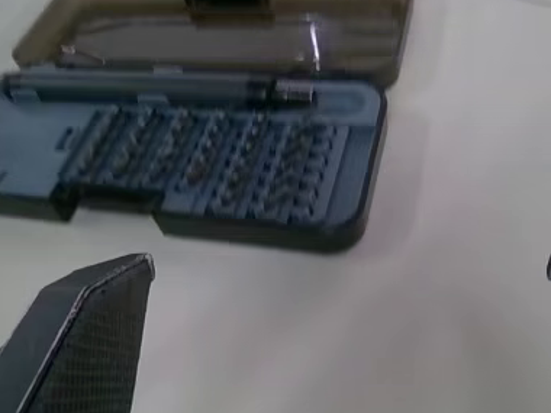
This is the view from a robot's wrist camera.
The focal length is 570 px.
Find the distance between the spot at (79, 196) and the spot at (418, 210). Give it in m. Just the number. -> 0.138
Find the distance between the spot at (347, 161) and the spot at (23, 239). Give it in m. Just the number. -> 0.136
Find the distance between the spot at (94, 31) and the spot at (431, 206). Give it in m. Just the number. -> 0.213
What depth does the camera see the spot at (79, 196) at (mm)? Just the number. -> 240
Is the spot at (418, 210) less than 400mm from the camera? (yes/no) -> Yes.
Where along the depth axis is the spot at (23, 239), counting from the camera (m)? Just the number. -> 0.235
